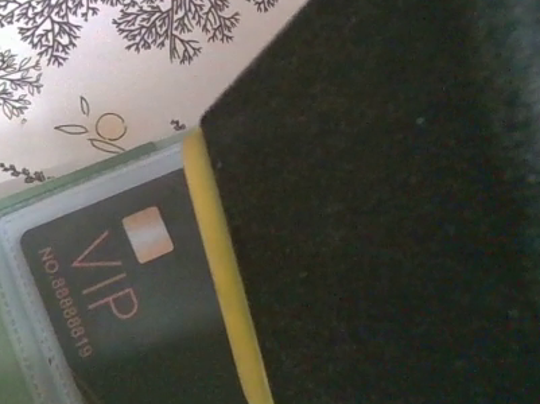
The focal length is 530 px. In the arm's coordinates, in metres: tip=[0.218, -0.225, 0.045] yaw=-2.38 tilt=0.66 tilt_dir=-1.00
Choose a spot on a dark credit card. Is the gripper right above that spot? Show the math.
Dark credit card: pixel (138, 327)
Going straight down, the gripper lands at: (219, 371)
Gap right in the picture: about -0.014 m
Gap up in the picture: about 0.007 m
Picture right, in the arm's axes = (cos(yaw), sin(yaw)) = (cos(-2.38), sin(-2.38)) = (-0.724, -0.690)
Picture up, in the arm's axes = (-sin(yaw), cos(yaw)) = (0.690, -0.724)
Move = gap right * picture right + gap up * picture up = -0.014 * (-0.724, -0.690) + 0.007 * (0.690, -0.724) = (0.015, 0.005) m
Goal = tip + move = (0.218, -0.225) + (0.015, 0.005) = (0.233, -0.220) m
Distance to move = sqrt(0.015^2 + 0.005^2) = 0.016 m
Lined up (within 0.02 m)? 0.016 < 0.02, so yes
